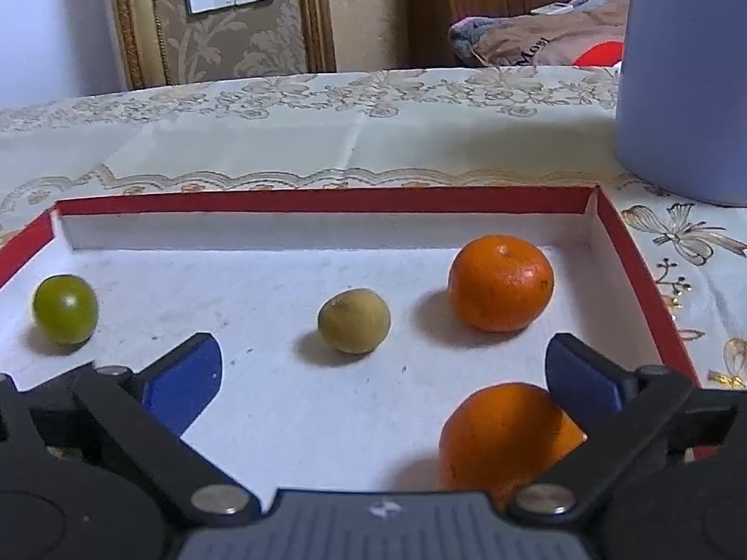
For someone behind the camera facing the same way, is the blue kettle on their right-hand side? yes
In standard pixel coordinates, does the small yellowish fruit at column 355, row 322 have a smaller x-coordinate than the blue kettle? yes
Ranked by vertical place in the image, with rank 1 nearest the top edge, which of the small yellowish fruit at column 355, row 322 or the blue kettle has the higher-numbered rank? the small yellowish fruit
Scrolling through this picture from its lower end, which of the small yellowish fruit at column 355, row 322 or the blue kettle do you come across first? the small yellowish fruit
